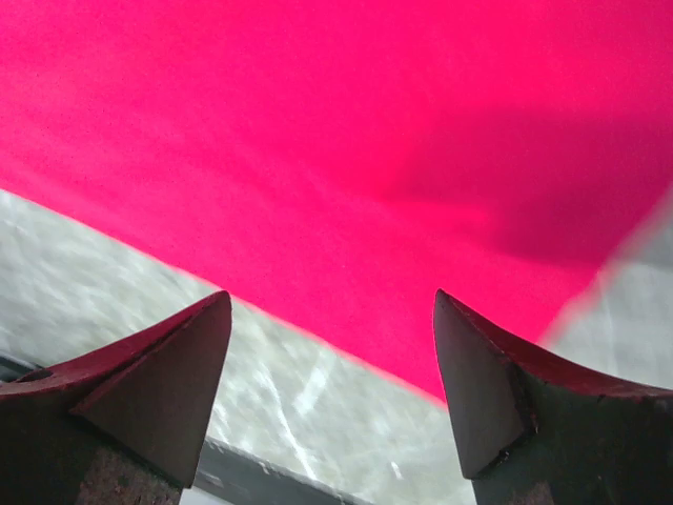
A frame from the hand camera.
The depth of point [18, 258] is 0.359 m.
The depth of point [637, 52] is 0.120 m.
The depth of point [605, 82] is 0.127 m.
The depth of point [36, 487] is 0.061 m.
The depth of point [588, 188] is 0.145 m.
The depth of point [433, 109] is 0.151 m.
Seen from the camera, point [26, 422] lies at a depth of 0.055 m.
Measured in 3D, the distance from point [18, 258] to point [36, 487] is 0.385 m.
